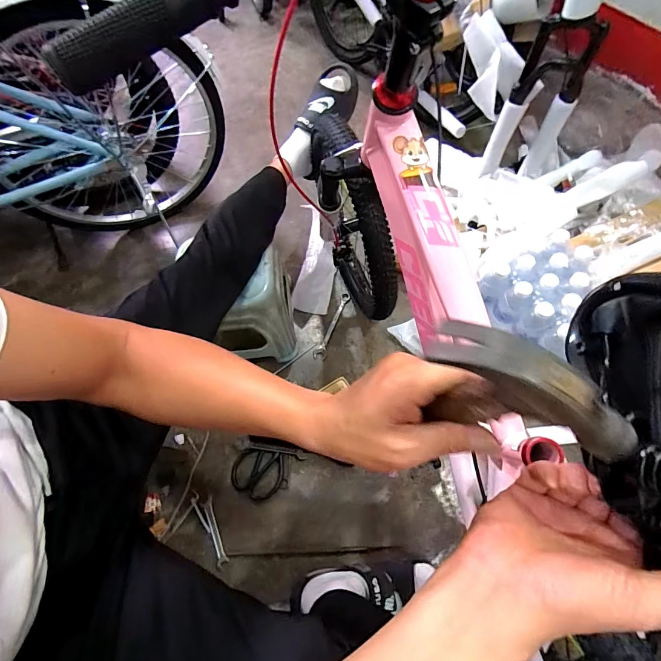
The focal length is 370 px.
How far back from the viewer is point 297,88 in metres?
1.50

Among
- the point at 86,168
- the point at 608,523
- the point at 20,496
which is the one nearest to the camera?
the point at 608,523

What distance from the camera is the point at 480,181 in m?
1.10

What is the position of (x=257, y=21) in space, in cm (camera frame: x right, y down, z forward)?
(-34.8, -147.4, 174.7)

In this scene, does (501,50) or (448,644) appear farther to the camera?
(501,50)

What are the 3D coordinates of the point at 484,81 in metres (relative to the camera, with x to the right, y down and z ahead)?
(0.425, -0.687, 1.011)

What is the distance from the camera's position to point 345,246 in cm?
77.1

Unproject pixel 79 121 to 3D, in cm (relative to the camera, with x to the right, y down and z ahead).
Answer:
(-57.2, -47.6, 83.6)

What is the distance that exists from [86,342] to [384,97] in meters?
0.38

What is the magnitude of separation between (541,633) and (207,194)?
1.34 m

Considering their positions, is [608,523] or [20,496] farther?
[20,496]

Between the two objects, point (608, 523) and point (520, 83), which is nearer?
point (608, 523)

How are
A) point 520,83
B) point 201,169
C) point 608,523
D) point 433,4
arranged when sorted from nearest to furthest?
point 608,523 < point 433,4 < point 520,83 < point 201,169

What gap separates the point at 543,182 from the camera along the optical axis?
108.5cm

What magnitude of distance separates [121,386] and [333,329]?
0.69 metres

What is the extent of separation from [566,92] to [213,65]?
910 mm

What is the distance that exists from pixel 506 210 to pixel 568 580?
3.579ft

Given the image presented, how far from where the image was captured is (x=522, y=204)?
107.8 cm

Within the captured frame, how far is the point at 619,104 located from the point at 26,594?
7.056ft

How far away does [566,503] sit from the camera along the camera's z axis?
0.893 ft

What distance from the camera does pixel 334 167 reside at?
0.54 metres

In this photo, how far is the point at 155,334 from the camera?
36.1cm

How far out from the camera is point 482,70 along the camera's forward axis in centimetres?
100.2
